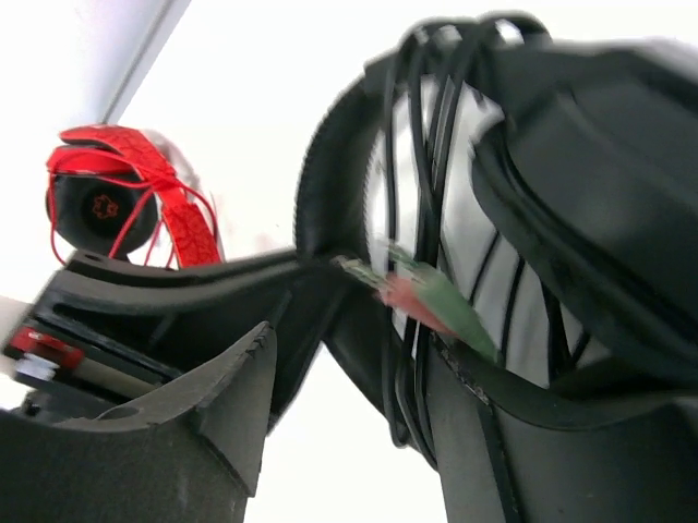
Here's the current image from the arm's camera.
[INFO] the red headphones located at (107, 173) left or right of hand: left
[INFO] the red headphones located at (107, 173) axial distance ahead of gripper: 19cm
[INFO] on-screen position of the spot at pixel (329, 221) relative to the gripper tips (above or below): above
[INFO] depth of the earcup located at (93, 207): 39cm
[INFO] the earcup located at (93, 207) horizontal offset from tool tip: 23cm left
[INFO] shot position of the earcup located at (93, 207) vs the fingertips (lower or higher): higher
